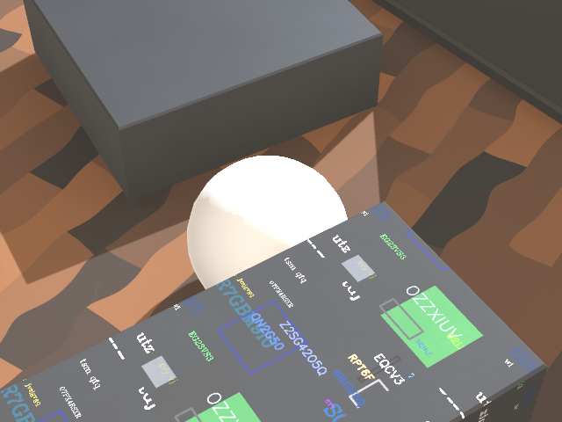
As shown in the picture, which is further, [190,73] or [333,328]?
[190,73]

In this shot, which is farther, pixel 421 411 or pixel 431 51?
pixel 431 51

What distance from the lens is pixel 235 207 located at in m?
0.334

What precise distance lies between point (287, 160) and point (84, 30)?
12.3 centimetres

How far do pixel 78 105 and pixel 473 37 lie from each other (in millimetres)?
180

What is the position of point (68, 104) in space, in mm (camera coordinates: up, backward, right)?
(47, -447, -93)

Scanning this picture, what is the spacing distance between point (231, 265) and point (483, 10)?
0.216 m

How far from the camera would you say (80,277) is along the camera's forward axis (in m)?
0.383

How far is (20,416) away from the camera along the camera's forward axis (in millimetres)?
232

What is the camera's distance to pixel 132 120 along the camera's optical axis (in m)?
0.383

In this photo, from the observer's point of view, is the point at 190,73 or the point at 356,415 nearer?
the point at 356,415

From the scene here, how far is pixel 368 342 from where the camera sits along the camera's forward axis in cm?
24.5

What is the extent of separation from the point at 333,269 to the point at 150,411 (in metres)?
0.060

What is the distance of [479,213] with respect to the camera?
1.325ft

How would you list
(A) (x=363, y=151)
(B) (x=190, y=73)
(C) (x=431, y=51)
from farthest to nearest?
(C) (x=431, y=51) → (A) (x=363, y=151) → (B) (x=190, y=73)

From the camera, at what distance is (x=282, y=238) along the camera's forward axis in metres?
0.330

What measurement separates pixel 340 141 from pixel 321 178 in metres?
0.083

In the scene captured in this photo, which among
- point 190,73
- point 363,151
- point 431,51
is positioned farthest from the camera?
point 431,51

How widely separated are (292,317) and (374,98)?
8.26 inches

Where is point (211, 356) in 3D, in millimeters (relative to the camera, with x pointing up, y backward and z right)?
(-34, -243, -17)

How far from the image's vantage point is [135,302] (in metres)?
0.375

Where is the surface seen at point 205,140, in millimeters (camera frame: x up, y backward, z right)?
(28, -406, -30)

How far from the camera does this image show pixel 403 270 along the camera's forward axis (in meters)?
0.260
